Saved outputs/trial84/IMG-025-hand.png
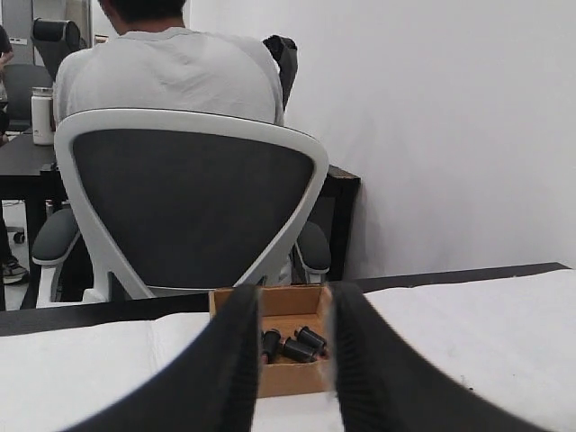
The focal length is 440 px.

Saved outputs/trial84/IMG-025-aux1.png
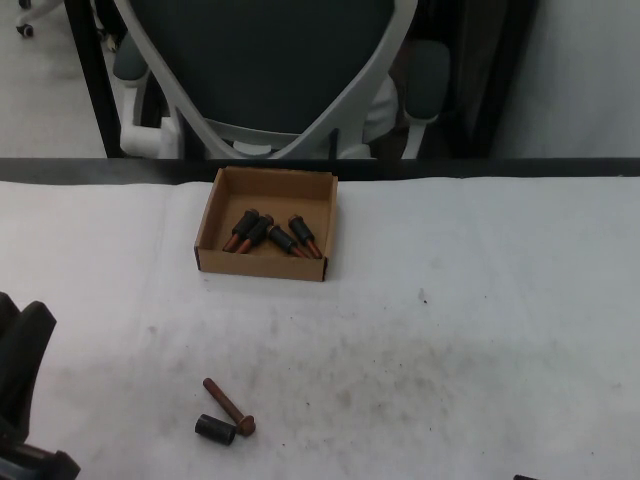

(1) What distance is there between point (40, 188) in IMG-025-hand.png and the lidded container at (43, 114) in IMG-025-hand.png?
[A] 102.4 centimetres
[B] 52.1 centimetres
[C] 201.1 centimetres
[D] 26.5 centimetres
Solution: B
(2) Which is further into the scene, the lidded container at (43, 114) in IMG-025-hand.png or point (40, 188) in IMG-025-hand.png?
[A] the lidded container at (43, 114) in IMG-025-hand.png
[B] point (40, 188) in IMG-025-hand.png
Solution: A
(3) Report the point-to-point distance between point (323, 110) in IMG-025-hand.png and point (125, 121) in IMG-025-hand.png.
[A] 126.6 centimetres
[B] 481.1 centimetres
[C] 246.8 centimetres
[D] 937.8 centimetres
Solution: A
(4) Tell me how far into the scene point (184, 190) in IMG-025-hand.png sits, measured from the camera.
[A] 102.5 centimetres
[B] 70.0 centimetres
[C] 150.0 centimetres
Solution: B
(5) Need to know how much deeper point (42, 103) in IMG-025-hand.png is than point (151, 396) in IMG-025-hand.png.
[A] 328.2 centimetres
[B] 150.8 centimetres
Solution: B
